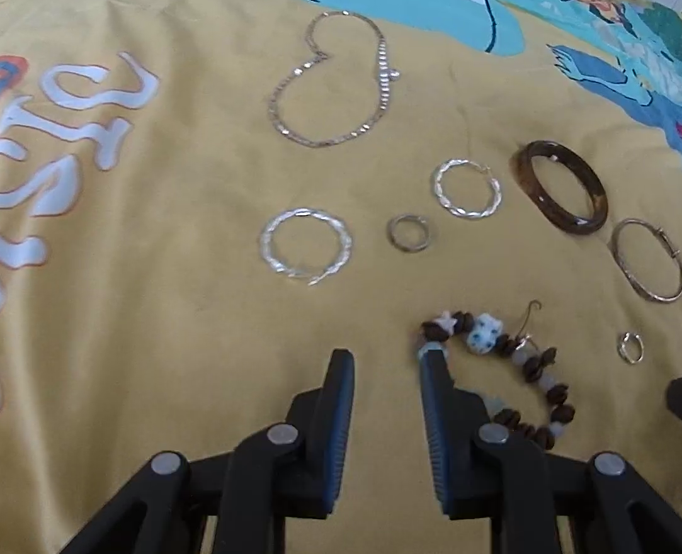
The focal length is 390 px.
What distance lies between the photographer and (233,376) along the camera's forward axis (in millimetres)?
134

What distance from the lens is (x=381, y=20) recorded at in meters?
0.279

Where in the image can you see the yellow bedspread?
(154, 315)

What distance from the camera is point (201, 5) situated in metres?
0.259

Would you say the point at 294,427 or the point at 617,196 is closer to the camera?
the point at 294,427

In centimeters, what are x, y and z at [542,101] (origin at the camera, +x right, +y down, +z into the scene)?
(16.2, -14.4, 26.1)

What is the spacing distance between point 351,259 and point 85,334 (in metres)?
0.117

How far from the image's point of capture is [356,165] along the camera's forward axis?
196mm

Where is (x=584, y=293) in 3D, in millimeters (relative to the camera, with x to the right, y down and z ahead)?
(130, 10, 178)

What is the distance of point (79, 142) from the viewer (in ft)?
0.561

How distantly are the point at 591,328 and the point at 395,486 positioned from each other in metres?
0.128

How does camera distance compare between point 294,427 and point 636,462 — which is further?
point 636,462

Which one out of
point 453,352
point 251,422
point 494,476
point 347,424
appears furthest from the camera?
point 453,352

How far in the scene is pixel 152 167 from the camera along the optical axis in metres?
0.174

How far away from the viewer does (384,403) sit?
138 millimetres

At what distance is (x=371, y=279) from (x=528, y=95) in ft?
0.733

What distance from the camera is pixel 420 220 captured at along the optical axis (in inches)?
7.27

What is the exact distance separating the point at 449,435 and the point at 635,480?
4.3 centimetres
